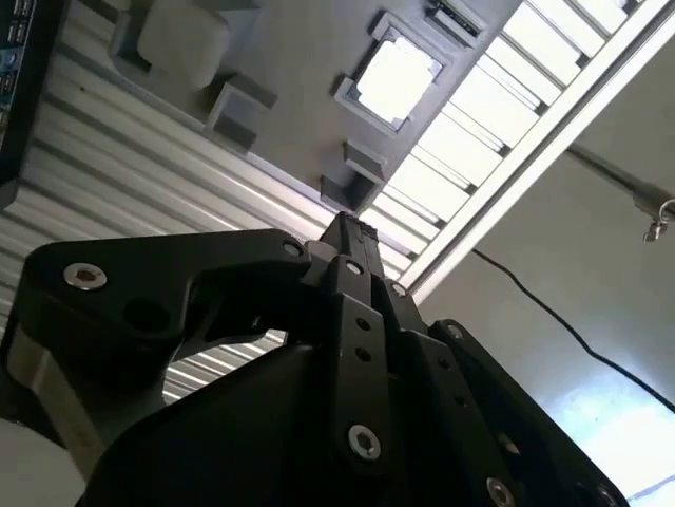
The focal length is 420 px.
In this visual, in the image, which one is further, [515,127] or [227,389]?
[515,127]

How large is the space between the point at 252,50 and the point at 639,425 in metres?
2.306

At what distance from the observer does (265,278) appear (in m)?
0.101

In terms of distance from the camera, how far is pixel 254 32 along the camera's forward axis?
283 mm

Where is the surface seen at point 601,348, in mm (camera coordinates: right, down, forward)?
(1015, 365, 1584)

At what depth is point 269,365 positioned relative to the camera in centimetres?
7.8

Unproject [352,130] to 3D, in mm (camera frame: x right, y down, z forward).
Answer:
(12, -93, 318)

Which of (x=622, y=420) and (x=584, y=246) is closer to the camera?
(x=584, y=246)

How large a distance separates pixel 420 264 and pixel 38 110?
1.092ft

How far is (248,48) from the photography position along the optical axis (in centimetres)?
28.8

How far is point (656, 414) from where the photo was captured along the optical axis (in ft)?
5.934

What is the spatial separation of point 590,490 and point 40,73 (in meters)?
0.369

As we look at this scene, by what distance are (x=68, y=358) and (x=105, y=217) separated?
335mm

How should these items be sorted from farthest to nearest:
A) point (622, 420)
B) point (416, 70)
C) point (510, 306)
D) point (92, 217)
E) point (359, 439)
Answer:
point (622, 420)
point (510, 306)
point (92, 217)
point (416, 70)
point (359, 439)

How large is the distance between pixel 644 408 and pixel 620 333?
0.525 m

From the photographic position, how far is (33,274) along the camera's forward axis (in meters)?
0.066

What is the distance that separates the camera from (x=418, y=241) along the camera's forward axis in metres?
0.379

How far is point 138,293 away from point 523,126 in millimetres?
329

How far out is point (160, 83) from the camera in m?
0.299

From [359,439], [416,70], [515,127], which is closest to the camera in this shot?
[359,439]

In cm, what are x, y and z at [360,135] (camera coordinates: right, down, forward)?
(1.8, -9.0, 32.0)

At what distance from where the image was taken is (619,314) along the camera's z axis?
149.1 centimetres

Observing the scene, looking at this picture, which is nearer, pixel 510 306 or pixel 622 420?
pixel 510 306
